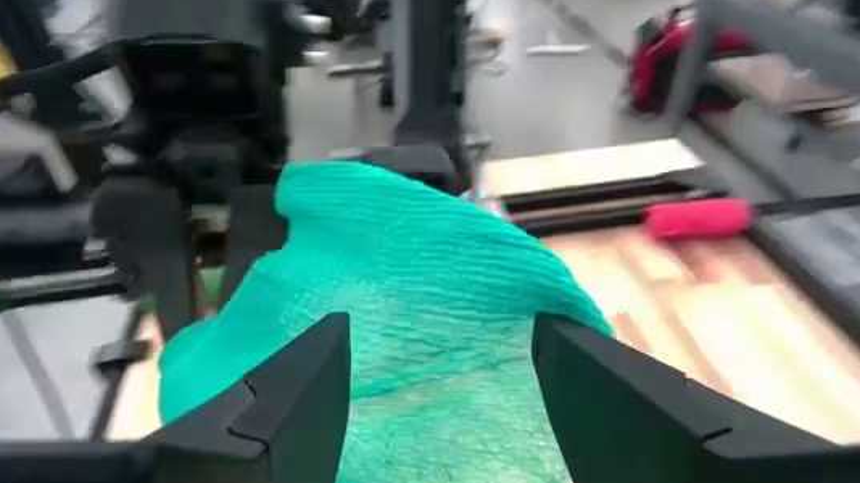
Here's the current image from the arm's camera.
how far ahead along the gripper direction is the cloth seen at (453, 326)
1.5 centimetres
